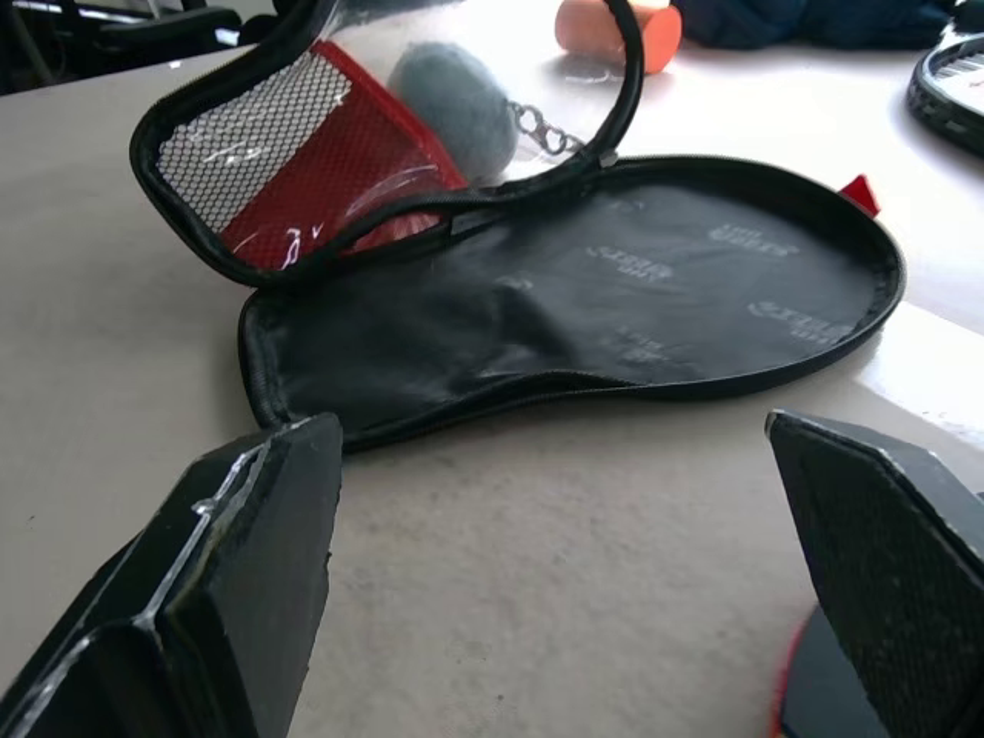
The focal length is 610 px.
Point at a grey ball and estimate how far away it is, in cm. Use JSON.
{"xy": [438, 80], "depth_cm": 28.8}
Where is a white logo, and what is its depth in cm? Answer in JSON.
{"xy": [811, 329], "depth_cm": 20.3}
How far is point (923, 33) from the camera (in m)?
0.42
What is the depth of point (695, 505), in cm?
15.9
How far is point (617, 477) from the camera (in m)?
0.17
